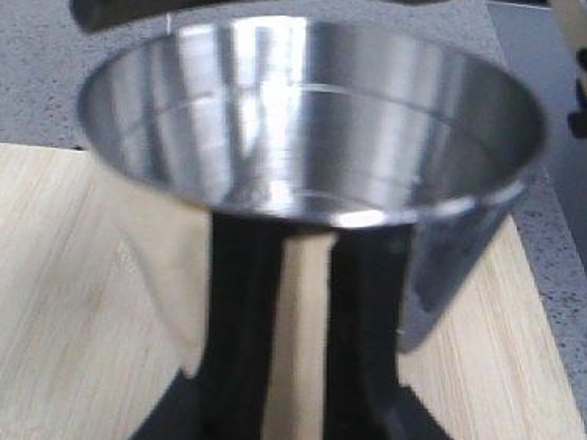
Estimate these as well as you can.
Which of the two, the point at 22,129 or the point at 503,252, is further from the camera?
A: the point at 503,252
B: the point at 22,129
B: the point at 22,129
distance from camera to the point at 0,381?
A: 407 millimeters
B: 140 millimeters
C: 82 millimeters
D: 238 millimeters
D: 238 millimeters
What's the depth to the point at 173,139?
A: 638 millimeters
B: 180 millimeters
C: 339 millimeters
D: 95 millimeters
D: 95 millimeters
Say which is nearer to the lens: the point at 327,204 or the point at 112,316.
A: the point at 327,204
B: the point at 112,316
A: the point at 327,204
how far between the point at 22,129 and the point at 545,397
A: 134 millimeters
B: 273 millimeters
C: 66 millimeters
D: 33 millimeters
B: 273 millimeters
Please tell me the depth of the point at 545,397 as seen from the camera.
A: 253 millimeters
B: 533 millimeters
A: 253 millimeters
